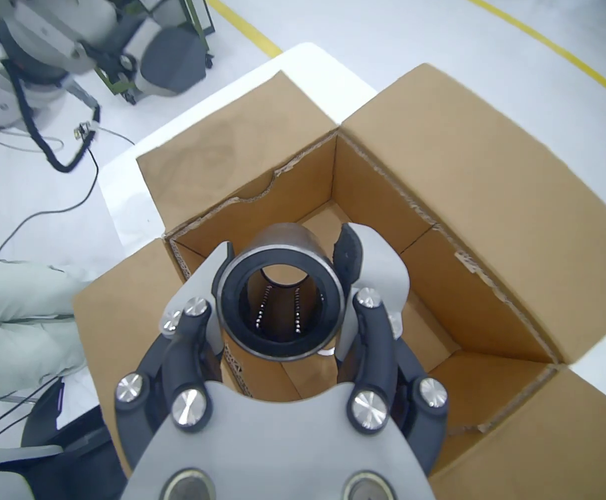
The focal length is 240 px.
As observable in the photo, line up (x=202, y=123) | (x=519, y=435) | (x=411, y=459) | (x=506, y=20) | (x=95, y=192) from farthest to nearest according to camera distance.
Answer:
(x=506, y=20) > (x=95, y=192) > (x=202, y=123) > (x=519, y=435) > (x=411, y=459)

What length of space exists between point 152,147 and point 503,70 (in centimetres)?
193.0

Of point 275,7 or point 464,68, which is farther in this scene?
point 275,7

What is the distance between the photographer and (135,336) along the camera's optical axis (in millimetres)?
213

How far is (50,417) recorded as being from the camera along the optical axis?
1.806 ft

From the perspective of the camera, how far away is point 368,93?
1.592 feet

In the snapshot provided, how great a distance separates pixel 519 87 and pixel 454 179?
173.7cm

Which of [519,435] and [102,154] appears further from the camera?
[102,154]

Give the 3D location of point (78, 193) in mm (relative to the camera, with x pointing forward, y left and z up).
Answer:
(1185, 1251, 310)

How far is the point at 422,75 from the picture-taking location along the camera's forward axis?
0.866 ft

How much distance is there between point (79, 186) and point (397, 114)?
5.493 feet

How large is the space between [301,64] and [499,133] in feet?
1.58

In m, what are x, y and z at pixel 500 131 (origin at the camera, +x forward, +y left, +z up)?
(0.231, -0.199, 0.119)

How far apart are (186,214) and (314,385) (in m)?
0.28

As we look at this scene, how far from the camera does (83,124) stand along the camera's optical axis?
4.424 ft

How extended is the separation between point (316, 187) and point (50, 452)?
2.539ft

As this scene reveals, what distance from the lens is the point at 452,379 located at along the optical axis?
26.7 cm

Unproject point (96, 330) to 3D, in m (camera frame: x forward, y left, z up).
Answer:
(0.217, 0.206, -0.081)

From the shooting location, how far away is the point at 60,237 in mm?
1105

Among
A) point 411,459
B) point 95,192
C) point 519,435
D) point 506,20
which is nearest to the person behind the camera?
point 411,459

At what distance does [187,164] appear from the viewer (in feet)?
0.89

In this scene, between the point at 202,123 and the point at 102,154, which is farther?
the point at 102,154

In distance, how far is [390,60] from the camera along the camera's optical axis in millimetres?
1389
